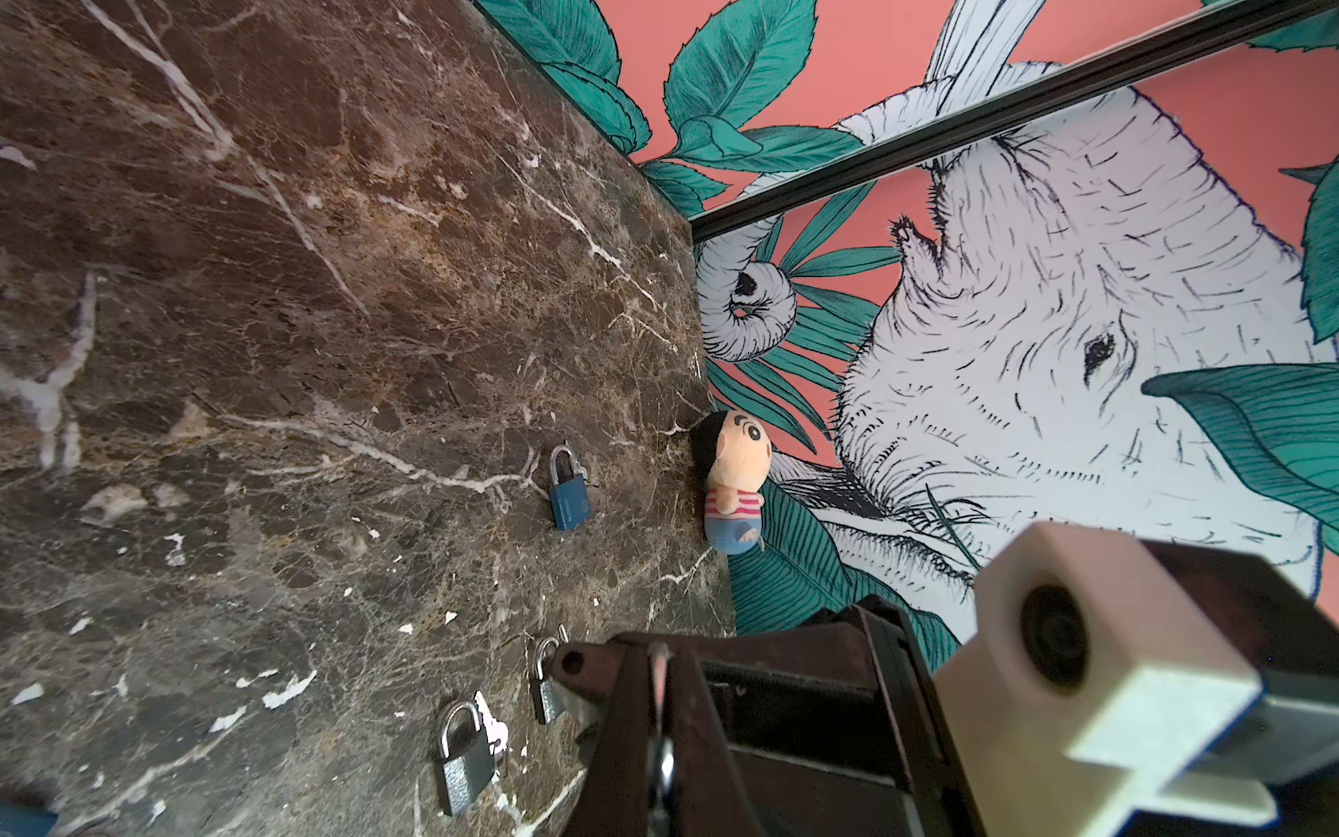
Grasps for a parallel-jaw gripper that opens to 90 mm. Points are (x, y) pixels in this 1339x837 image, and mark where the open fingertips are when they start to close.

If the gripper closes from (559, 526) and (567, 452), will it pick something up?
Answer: No

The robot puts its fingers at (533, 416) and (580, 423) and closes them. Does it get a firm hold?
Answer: No

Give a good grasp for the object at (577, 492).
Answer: [[556, 433], [577, 532]]

